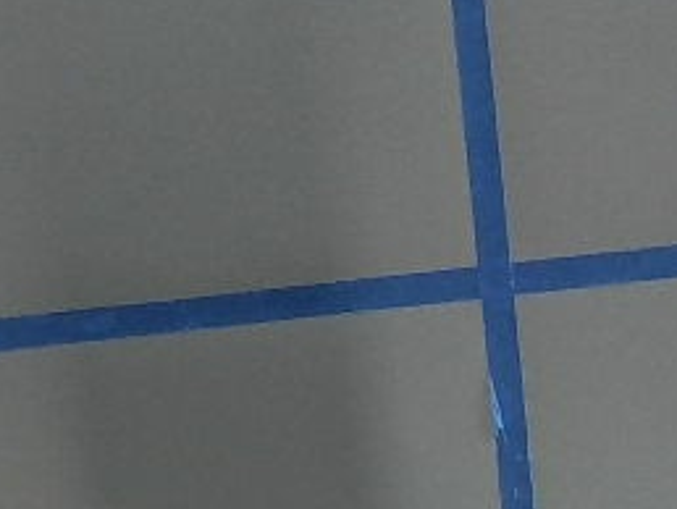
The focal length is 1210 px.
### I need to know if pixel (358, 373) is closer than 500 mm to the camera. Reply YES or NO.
YES.

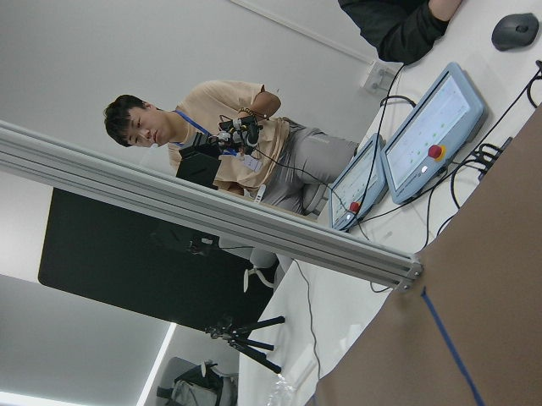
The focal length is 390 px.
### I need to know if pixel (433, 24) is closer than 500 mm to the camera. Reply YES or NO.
NO.

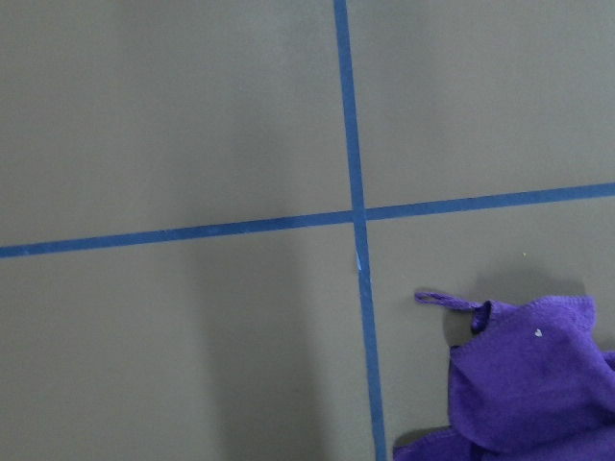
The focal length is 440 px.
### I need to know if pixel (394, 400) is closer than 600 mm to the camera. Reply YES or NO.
YES.

